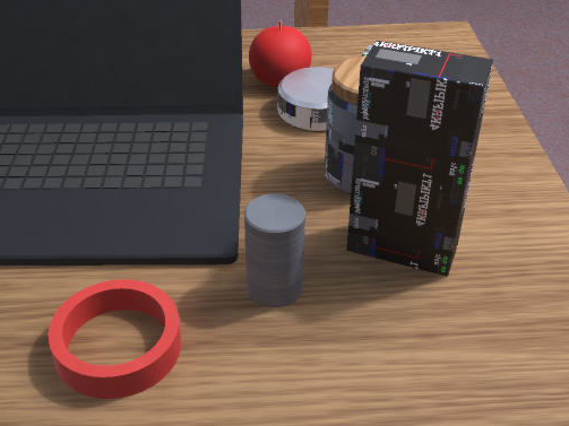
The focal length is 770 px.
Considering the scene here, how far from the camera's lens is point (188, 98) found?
0.805 m

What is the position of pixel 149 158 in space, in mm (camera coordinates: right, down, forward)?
(-132, -53, 746)

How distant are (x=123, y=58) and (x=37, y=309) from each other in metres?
0.301

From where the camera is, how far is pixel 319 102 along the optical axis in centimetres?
78.6

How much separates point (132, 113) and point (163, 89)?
0.139ft

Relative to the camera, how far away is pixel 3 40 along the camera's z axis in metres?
0.779

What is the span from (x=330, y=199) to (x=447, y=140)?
0.585ft

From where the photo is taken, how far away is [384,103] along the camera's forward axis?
562mm

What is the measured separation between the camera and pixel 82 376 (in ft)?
1.740

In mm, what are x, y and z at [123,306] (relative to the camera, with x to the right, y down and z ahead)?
(-127, 75, 606)

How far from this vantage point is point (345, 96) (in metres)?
0.661

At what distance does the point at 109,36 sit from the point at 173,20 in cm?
6.9

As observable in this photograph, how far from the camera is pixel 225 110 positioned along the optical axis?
810 millimetres

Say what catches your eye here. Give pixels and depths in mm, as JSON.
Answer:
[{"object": "cylinder", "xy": [274, 249], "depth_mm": 571}, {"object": "laptop", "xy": [71, 96], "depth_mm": 801}, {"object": "can", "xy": [305, 98], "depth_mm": 791}]

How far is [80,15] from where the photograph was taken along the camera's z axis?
77.3 cm
